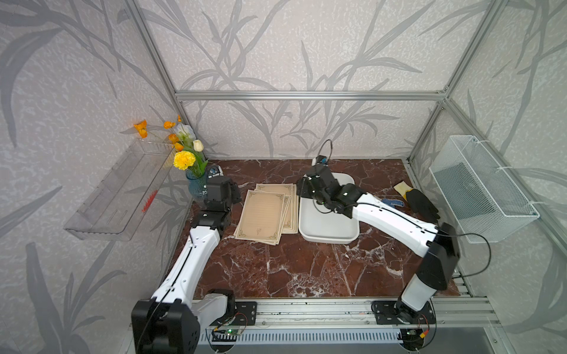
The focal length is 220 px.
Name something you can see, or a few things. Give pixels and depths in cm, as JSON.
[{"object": "right circuit board with wires", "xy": [412, 339], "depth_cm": 73.3}, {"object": "yellow orange artificial flowers", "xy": [187, 156], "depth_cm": 78.9}, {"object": "aluminium cage frame", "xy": [443, 97], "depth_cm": 95.7}, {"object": "red pen", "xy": [149, 201], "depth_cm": 67.1}]
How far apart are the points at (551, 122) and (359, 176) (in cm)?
68.6
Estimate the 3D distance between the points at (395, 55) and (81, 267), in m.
1.238
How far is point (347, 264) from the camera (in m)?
0.863
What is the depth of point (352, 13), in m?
0.752
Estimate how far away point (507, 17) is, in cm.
70.7
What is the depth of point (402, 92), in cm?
97.6
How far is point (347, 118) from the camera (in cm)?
108.5
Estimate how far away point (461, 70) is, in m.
0.865
